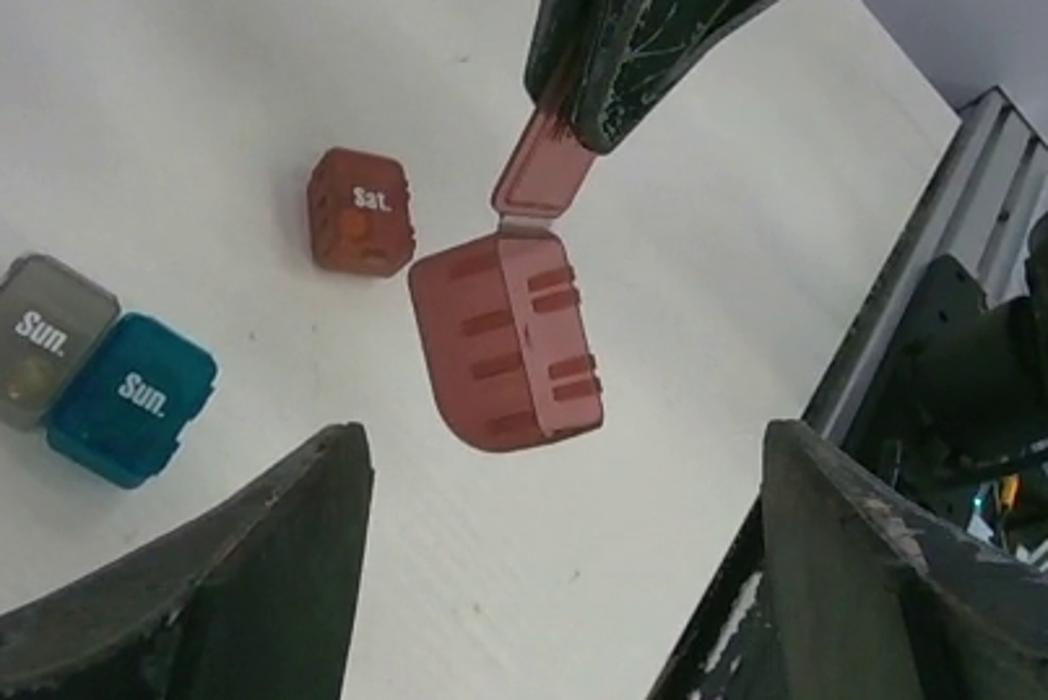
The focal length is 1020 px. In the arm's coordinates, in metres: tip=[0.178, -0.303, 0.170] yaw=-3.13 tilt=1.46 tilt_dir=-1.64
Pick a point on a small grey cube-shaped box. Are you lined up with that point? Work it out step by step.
Small grey cube-shaped box: pixel (22, 344)
Where the gripper would land, going straight down: (232, 660)
Error right in the picture: about -0.069 m
Error up in the picture: about 0.061 m
Picture right, in the arm's axes = (cos(yaw), sin(yaw)) = (cos(-3.13), sin(-3.13)) = (-1.000, -0.012)
Picture up, in the arm's axes = (-sin(yaw), cos(yaw)) = (0.012, -1.000)
Move = error right * picture right + error up * picture up = -0.069 * (-1.000, -0.012) + 0.061 * (0.012, -1.000) = (0.070, -0.060) m
New position = tip + move = (0.178, -0.303) + (0.070, -0.060) = (0.248, -0.363) m
Length of the move = sqrt(0.070^2 + (-0.060)^2) = 0.092 m
Lined up (within 0.02 m)? 0.092 >= 0.02, so no
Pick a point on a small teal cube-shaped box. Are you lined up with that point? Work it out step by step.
Small teal cube-shaped box: pixel (120, 417)
Where the gripper would land, going straight down: (232, 660)
Error right in the picture: about -0.043 m
Error up in the picture: about 0.049 m
Picture right, in the arm's axes = (cos(yaw), sin(yaw)) = (cos(-3.13), sin(-3.13)) = (-1.000, -0.012)
Picture up, in the arm's axes = (-sin(yaw), cos(yaw)) = (0.012, -1.000)
Move = error right * picture right + error up * picture up = -0.043 * (-1.000, -0.012) + 0.049 * (0.012, -1.000) = (0.044, -0.048) m
New position = tip + move = (0.178, -0.303) + (0.044, -0.048) = (0.222, -0.351) m
Length of the move = sqrt(0.044^2 + (-0.048)^2) = 0.065 m
Lined up (within 0.02 m)? 0.065 >= 0.02, so no
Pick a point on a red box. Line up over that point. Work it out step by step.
Red box: pixel (362, 232)
Where the gripper would land, going straight down: (232, 660)
Error right in the picture: about 0.012 m
Error up in the picture: about 0.126 m
Picture right, in the arm's axes = (cos(yaw), sin(yaw)) = (cos(-3.13), sin(-3.13)) = (-1.000, -0.012)
Picture up, in the arm's axes = (-sin(yaw), cos(yaw)) = (0.012, -1.000)
Move = error right * picture right + error up * picture up = 0.012 * (-1.000, -0.012) + 0.126 * (0.012, -1.000) = (-0.010, -0.126) m
New position = tip + move = (0.178, -0.303) + (-0.010, -0.126) = (0.168, -0.429) m
Length of the move = sqrt((-0.010)^2 + (-0.126)^2) = 0.126 m
Lined up already (within 0.02 m)? 0.126 >= 0.02, so no
